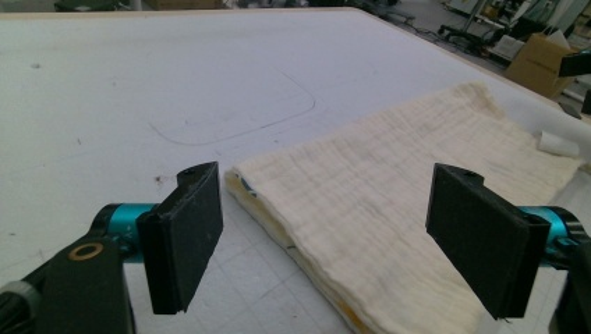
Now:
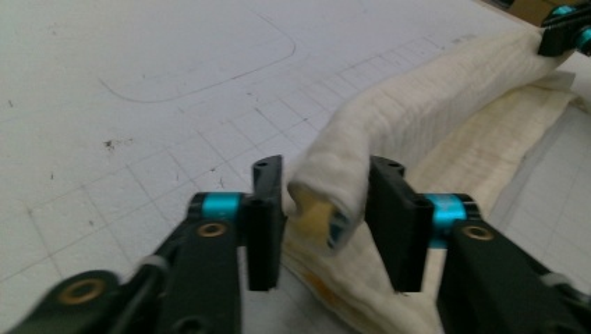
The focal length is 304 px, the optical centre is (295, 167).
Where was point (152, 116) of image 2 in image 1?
[194, 156]
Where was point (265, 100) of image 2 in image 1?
[290, 147]
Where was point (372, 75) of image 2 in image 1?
[383, 129]
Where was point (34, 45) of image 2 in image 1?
[98, 93]
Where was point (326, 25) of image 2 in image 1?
[342, 84]
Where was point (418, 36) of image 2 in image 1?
[424, 96]
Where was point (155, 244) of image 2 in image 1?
hidden
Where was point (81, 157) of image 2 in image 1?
[135, 189]
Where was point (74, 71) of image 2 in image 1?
[129, 116]
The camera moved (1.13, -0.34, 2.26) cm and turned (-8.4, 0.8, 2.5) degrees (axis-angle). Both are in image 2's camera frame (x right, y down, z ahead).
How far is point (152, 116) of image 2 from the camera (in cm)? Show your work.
In image 1: (194, 156)
Lens distortion: small
Without the rotation = (194, 156) rotated by (8.4, -0.8, -2.5) degrees = (186, 115)
Shift in x = 186 - 152 = 34 px
Pixels from centre = 186 - 295 = -109 px
Depth = (focal length * move right - pixels from centre * move ahead) / shift = (304 * 1.13 - (-109) * 2.26) / 34 = (343.52 - (-246.34)) / 34 = 589.86 / 34 = 17.3 cm
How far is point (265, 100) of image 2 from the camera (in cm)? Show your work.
In image 1: (290, 147)
Lens distortion: small
Without the rotation = (290, 147) rotated by (8.4, -0.8, -2.5) degrees = (284, 102)
Shift in x = 284 - 265 = 19 px
Pixels from centre = 284 - 295 = -11 px
Depth = (focal length * move right - pixels from centre * move ahead) / shift = (304 * 1.13 - (-11) * 2.26) / 19 = (343.52 - (-24.86)) / 19 = 368.38 / 19 = 19.4 cm
